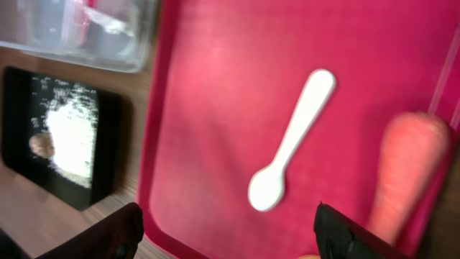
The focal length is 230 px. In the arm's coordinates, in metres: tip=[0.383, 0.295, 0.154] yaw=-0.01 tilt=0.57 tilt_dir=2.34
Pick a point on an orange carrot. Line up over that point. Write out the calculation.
Orange carrot: pixel (415, 143)
Where the gripper would land: (291, 159)
Error right in the image ~ 0.093 m
Error up in the image ~ 0.023 m
Image right, in the arm's axes = (cos(yaw), sin(yaw)) = (cos(-0.01), sin(-0.01)) = (1.000, -0.010)
Image up, in the arm's axes = (-sin(yaw), cos(yaw)) = (0.010, 1.000)
Move = error right * image right + error up * image up = 0.093 * (1.000, -0.010) + 0.023 * (0.010, 1.000) = (0.093, 0.022) m
New position = tip + move = (0.383, 0.295) + (0.093, 0.022) = (0.476, 0.317) m
Length of the move = sqrt(0.093**2 + 0.022**2) = 0.096 m
Lined up to begin with (within 0.02 m)? 0.096 >= 0.02, so no
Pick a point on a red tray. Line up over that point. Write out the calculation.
Red tray: pixel (243, 47)
Where the gripper would land: (291, 159)
Error right in the image ~ -0.053 m
Error up in the image ~ 0.117 m
Image right, in the arm's axes = (cos(yaw), sin(yaw)) = (cos(-0.01), sin(-0.01)) = (1.000, -0.010)
Image up, in the arm's axes = (-sin(yaw), cos(yaw)) = (0.010, 1.000)
Move = error right * image right + error up * image up = -0.053 * (1.000, -0.010) + 0.117 * (0.010, 1.000) = (-0.052, 0.118) m
New position = tip + move = (0.383, 0.295) + (-0.052, 0.118) = (0.331, 0.413) m
Length of the move = sqrt((-0.052)**2 + 0.118**2) = 0.129 m
Lined up to begin with (within 0.02 m)? 0.129 >= 0.02, so no
